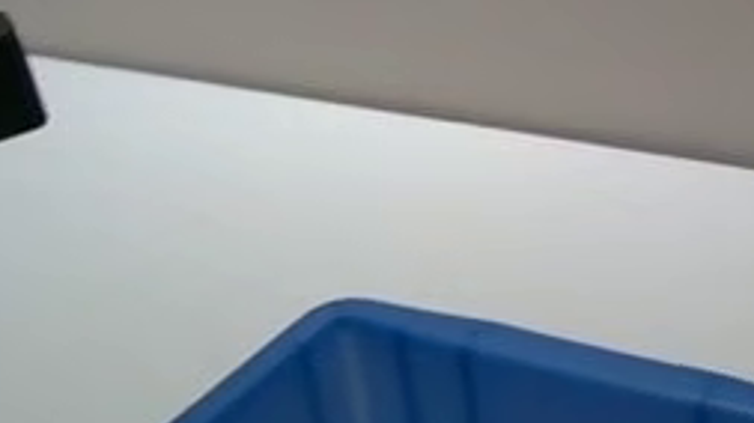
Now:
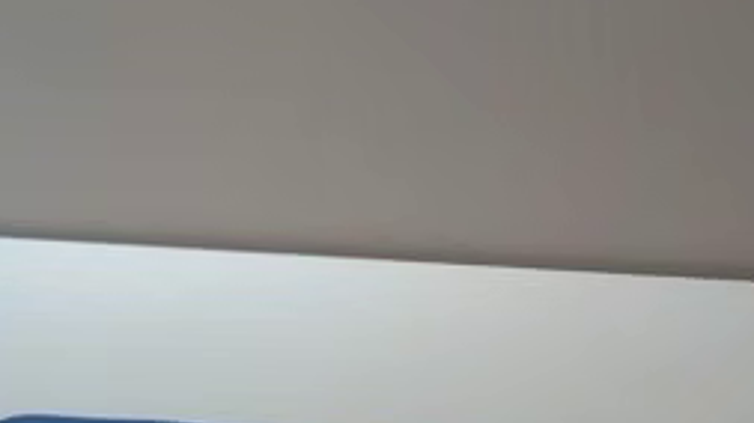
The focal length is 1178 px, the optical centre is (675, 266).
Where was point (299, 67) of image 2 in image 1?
out of view
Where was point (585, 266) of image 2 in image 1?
out of view
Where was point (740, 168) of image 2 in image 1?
out of view
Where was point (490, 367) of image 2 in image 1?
out of view
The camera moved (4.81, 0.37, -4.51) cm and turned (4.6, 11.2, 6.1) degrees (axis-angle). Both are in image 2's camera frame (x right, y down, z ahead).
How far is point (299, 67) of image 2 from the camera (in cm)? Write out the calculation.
Same point in image 1: out of view, so can't triangulate
Depth by eye ≈ 59.4 cm
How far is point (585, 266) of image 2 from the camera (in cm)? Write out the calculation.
Same point in image 1: out of view, so can't triangulate
Depth by eye ≈ 61.9 cm
